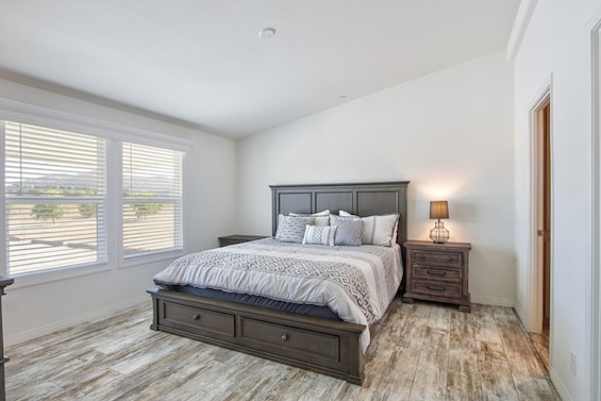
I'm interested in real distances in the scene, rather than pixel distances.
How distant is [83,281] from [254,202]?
280cm

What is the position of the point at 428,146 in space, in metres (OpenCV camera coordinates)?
(1.71, -0.73, 4.26)

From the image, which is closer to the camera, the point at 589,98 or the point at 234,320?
the point at 589,98

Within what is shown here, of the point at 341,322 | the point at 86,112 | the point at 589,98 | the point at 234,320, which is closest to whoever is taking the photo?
the point at 589,98

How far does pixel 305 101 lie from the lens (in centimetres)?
445

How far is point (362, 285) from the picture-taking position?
2.53 m

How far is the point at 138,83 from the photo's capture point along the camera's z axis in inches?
127

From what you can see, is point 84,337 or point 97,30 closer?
point 97,30

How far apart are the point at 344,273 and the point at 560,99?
1.87m

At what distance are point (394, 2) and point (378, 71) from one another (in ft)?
4.28

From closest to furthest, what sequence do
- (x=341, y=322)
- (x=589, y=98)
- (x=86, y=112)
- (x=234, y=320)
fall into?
(x=589, y=98)
(x=341, y=322)
(x=234, y=320)
(x=86, y=112)

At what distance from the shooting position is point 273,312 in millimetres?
2510

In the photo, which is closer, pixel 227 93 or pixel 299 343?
pixel 299 343

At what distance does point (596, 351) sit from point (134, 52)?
3.67 meters

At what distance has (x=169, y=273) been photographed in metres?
3.04

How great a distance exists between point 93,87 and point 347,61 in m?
2.63

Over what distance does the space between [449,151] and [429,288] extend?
5.84ft

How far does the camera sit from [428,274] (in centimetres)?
382

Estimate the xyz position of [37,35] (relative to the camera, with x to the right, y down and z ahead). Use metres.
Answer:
(-1.93, -1.21, 2.30)

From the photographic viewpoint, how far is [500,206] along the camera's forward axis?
12.8 ft

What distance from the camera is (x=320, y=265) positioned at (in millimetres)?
2674

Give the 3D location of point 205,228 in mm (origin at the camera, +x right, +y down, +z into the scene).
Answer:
(-1510, 443, 5001)

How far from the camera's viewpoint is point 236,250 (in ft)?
11.3
